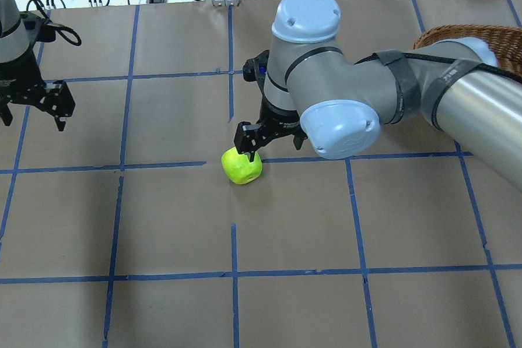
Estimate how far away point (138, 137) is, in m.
0.922
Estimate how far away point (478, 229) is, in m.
0.798
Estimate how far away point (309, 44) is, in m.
0.467
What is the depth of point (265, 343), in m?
0.730
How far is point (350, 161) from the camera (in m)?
0.870
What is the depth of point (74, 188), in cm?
87.6
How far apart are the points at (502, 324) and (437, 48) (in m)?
0.555
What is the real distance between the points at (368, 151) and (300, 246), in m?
0.260
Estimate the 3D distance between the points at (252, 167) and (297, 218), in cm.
14.1
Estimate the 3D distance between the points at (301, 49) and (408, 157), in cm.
51.3
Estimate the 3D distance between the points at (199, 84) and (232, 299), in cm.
50.0
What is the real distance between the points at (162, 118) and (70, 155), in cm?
22.1
